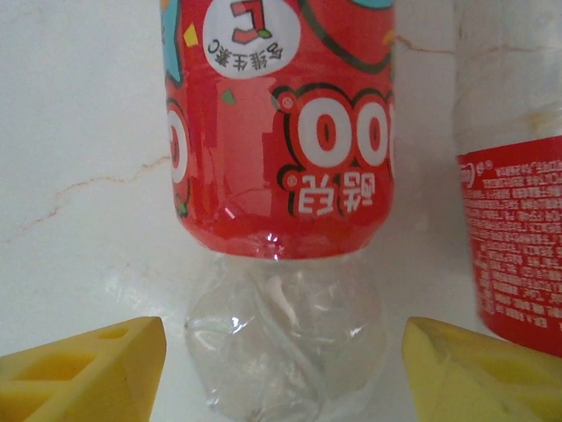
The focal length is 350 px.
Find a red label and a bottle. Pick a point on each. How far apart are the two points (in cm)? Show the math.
Red label: pixel (512, 182), depth ≈ 7.3 cm
Bottle: pixel (279, 83), depth ≈ 7.0 cm
Gap across the image ≈ 5.3 cm
Depth gap = 7.3 - 7.0 = 0.3 cm
Straight-line distance = sqrt(gap across the image^2 + depth gap^2) = sqrt(5.3^2 + 0.3^2) = 5.3 cm
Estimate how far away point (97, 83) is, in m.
0.143
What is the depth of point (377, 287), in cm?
12.7
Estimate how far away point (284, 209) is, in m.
0.074
